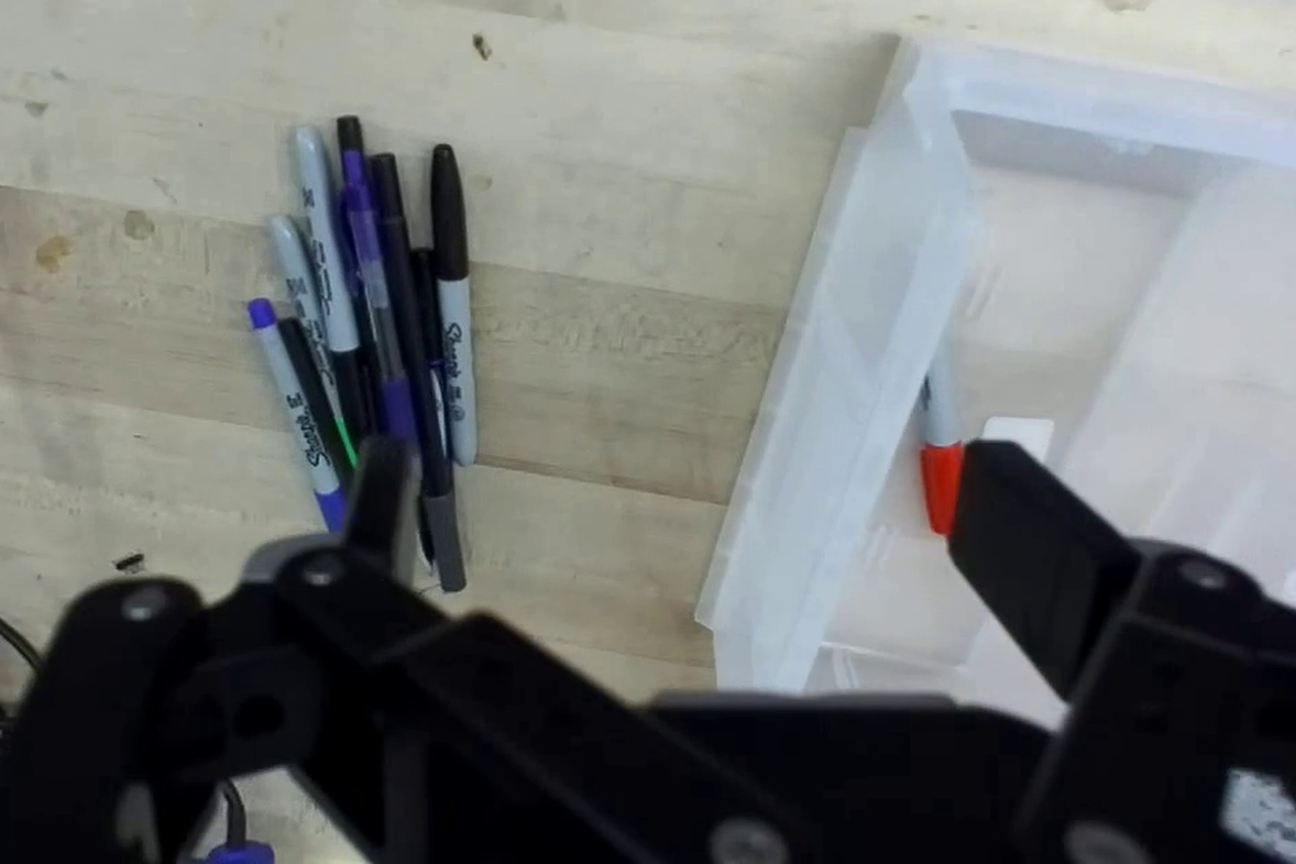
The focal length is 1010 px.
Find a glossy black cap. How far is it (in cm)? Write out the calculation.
Position in the image: (447, 183)
Opposite edges: (444, 144), (452, 280)
Apparent size = √((452 − 444)² + (280 − 144)²) = 136 px
Physical size ≈ 5.0 cm
Distance from the camera = focal length × physical size ÷ apparent size = 1010 × 5.0 ÷ 136 = 37.1 cm
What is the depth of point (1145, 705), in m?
0.09
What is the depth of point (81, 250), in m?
0.40
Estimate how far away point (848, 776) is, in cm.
8.6
